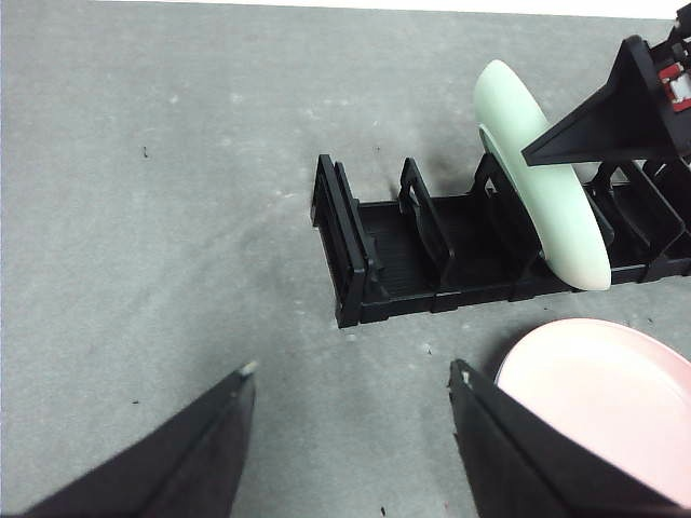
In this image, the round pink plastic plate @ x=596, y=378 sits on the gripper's right.
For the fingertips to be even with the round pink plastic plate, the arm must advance twenty-four centimetres.
